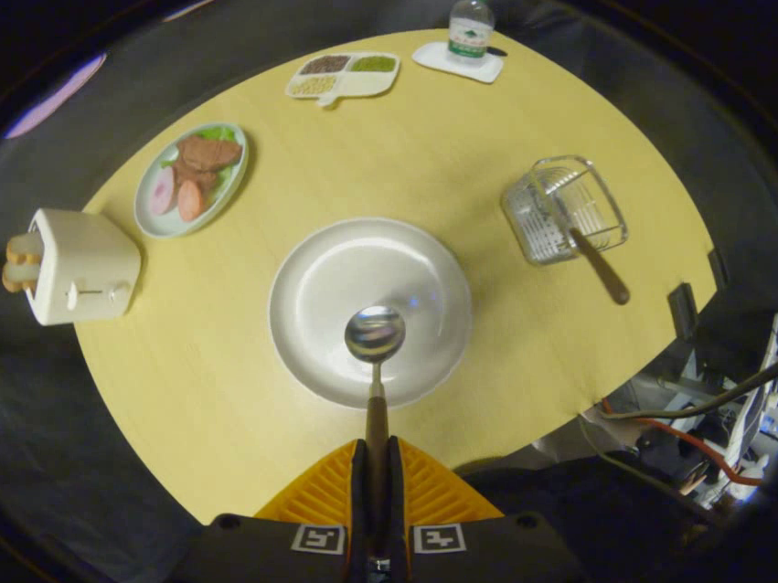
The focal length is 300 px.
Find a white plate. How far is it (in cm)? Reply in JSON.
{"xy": [331, 267], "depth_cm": 30.9}
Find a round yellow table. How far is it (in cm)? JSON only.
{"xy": [450, 148], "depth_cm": 29.7}
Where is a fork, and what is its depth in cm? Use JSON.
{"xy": [601, 266], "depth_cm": 17.6}
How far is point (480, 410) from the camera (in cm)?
31.8
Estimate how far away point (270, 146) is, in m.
0.32
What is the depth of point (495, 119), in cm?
28.3
